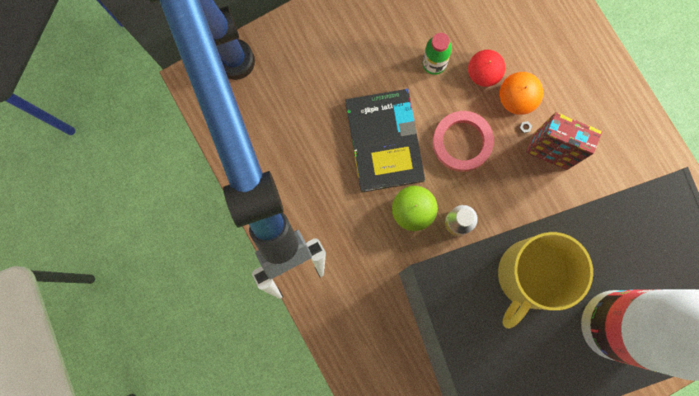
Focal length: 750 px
What depth would a depth sensor at the camera report for the bottle near [437, 54] (meters)? Roughly is fine. 1.3
What depth would a depth sensor at the camera report for the point at [263, 219] (meters)? Roughly is fine. 0.9
What depth would a depth sensor at the camera report for the book near [385, 140] (meters)? Roughly is fine. 1.4
What depth would a depth sensor at the camera report for the box near [564, 141] (meters)? Roughly is fine. 1.2
What depth would a depth sensor at the camera report for the point at [465, 110] (meters)? Roughly is fine. 1.4
What depth would a depth sensor at the camera report for the point at [100, 295] (meters)? Roughly is fine. 2.3
Find the depth of the point at [468, 72]. (Unit: meters) Roughly is fine. 1.4
